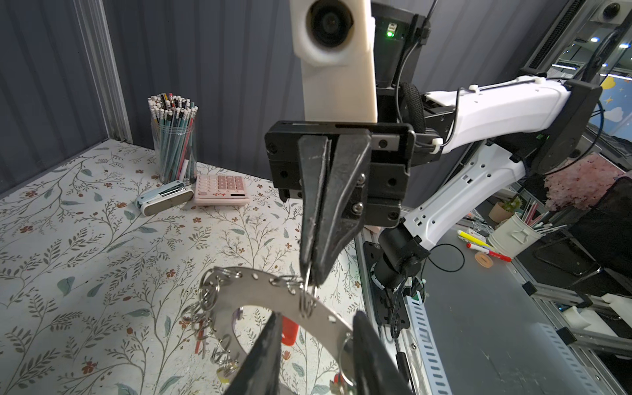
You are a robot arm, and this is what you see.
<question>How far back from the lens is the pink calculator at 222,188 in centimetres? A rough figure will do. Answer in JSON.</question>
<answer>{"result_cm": 56}</answer>
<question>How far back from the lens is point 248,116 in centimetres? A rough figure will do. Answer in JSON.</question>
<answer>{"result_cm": 63}</answer>
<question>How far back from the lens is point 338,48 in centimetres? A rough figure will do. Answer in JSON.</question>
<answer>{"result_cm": 11}</answer>
